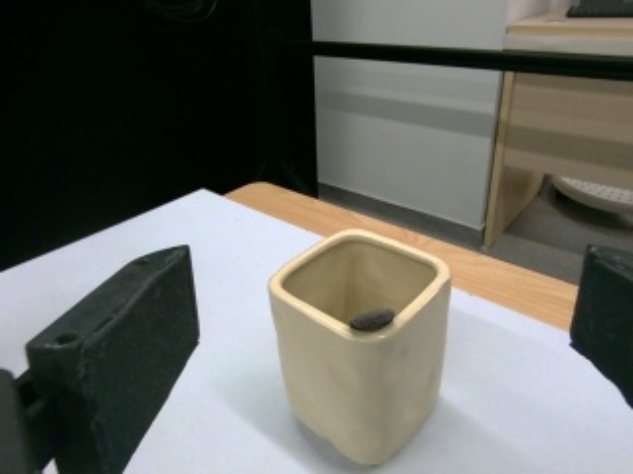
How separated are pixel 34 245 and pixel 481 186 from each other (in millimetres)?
1286

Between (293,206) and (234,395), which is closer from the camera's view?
(234,395)

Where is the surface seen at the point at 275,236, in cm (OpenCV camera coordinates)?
(-4.5, -0.1, 49.0)

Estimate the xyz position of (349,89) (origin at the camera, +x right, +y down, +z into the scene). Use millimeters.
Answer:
(125, -553, 1605)

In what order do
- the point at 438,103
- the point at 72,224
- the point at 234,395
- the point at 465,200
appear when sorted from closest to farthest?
the point at 234,395 → the point at 72,224 → the point at 438,103 → the point at 465,200

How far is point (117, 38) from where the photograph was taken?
1.061m

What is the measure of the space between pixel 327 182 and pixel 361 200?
19.9cm

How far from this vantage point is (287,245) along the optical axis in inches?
18.43

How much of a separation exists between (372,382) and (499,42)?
1.243 m

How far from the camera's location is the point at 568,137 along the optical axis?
1.186 meters

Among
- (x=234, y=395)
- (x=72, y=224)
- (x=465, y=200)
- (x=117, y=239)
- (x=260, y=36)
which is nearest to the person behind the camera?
(x=234, y=395)

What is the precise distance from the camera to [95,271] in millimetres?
453

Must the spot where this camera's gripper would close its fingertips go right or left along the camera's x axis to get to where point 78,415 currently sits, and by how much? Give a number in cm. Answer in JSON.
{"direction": "left", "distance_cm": 5.1}

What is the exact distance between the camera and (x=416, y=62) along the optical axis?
3.463 ft

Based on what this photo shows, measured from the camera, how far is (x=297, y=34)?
1334mm

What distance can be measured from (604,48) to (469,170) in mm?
522

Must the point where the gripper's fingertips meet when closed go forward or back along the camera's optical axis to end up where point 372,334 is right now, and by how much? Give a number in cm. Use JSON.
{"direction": "forward", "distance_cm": 7.9}

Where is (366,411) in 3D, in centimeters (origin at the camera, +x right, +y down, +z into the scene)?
(2.5, 8.7, 21.2)

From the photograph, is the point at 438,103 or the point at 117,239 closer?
the point at 117,239

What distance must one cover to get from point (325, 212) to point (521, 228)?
51.35 inches

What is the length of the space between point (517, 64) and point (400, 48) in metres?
0.304

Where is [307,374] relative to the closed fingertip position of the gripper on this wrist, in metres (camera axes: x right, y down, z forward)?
(-0.021, 0.067, 0.120)

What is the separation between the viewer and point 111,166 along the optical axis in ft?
3.724

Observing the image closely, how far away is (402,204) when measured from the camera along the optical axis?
168.0 centimetres

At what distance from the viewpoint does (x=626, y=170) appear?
1.127 meters

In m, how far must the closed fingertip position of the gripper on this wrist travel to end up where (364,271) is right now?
0.168
